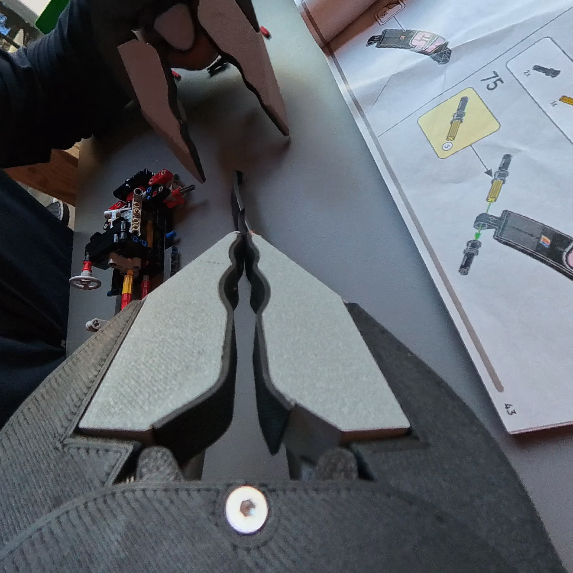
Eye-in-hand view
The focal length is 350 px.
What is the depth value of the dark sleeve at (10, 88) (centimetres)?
33 cm
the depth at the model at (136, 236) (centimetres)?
26 cm
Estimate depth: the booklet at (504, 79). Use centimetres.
17 cm
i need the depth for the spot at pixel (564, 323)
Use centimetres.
14 cm
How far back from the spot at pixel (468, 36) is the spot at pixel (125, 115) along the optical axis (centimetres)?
23 cm
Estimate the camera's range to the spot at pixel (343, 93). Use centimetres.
22 cm
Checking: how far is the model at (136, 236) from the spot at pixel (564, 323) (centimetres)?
25 cm
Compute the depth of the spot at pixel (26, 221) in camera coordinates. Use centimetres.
35 cm
